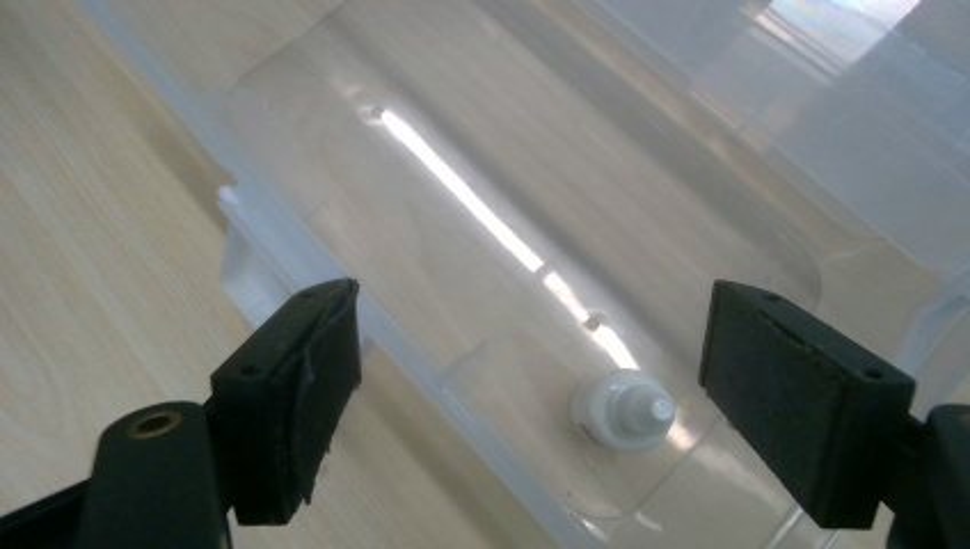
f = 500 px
Depth reading at the small white knob? (Unit: m) Tell me briefly.
Around 0.169 metres.

Tell me the width of the small white knob in the real world. (Unit: m) Tell me briefly.
Best guess: 0.028 metres.

